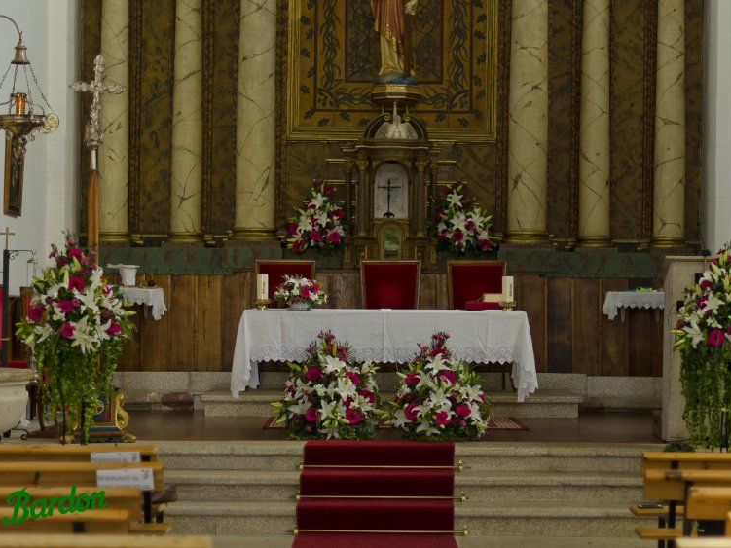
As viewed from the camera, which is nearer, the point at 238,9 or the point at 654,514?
the point at 654,514

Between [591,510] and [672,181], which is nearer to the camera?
[591,510]

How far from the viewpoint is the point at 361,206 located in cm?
1285

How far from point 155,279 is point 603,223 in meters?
4.76

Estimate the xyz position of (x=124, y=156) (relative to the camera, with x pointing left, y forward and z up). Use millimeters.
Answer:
(2556, 13059, 1247)

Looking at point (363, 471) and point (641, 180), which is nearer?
point (363, 471)

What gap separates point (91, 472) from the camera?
17.9ft

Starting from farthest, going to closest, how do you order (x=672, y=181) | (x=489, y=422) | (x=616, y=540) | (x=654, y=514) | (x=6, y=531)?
(x=672, y=181), (x=489, y=422), (x=616, y=540), (x=654, y=514), (x=6, y=531)

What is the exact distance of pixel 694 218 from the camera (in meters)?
13.3

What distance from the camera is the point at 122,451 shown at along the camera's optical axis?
19.0 ft

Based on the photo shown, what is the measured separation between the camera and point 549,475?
849cm

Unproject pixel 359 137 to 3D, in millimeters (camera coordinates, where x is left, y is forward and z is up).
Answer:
(63, 13392, 1483)

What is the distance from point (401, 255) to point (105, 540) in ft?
29.8

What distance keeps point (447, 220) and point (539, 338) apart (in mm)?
1596

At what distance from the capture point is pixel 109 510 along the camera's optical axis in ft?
15.8

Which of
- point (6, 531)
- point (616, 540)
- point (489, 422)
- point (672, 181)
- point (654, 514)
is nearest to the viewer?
point (6, 531)

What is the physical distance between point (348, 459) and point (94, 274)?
2181mm

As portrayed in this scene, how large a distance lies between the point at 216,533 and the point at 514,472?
2.12 metres

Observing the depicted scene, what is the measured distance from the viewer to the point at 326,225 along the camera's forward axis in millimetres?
12943

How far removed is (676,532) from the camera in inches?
242

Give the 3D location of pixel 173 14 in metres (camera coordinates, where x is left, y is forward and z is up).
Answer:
(2.10, 13.47, 2.84)

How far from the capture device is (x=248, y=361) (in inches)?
411

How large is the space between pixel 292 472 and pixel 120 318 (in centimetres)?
160
